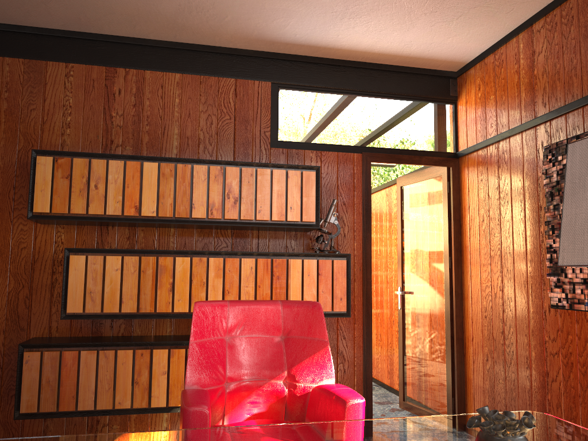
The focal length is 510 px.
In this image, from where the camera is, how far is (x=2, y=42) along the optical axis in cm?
311

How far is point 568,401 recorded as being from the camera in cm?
261

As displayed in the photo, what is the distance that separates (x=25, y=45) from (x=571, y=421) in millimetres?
3756

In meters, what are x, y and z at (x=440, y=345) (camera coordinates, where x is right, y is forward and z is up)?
(1.08, 3.74, -0.92)

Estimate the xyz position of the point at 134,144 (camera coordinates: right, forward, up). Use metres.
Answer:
(-1.01, 3.23, 0.48)

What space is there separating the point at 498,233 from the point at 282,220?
138cm

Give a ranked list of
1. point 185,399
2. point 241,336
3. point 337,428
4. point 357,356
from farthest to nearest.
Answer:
point 357,356, point 241,336, point 185,399, point 337,428

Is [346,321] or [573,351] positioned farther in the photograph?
[346,321]

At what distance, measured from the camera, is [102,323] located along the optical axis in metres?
3.08

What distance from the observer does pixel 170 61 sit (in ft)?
10.9

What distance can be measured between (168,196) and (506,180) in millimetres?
2060

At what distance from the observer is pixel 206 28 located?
3.14 metres

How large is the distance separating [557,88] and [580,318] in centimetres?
123

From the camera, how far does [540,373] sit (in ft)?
9.23

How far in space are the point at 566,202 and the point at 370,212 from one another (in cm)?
240

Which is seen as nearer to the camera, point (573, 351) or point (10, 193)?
point (573, 351)

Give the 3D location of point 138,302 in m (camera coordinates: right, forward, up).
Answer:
(-0.87, 2.86, -0.46)

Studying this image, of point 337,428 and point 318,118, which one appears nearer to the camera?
point 337,428

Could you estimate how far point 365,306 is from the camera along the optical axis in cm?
344

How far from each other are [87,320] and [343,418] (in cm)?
196

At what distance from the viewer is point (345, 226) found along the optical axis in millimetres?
3480

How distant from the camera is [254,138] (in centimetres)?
340

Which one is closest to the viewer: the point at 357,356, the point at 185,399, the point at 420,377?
the point at 185,399
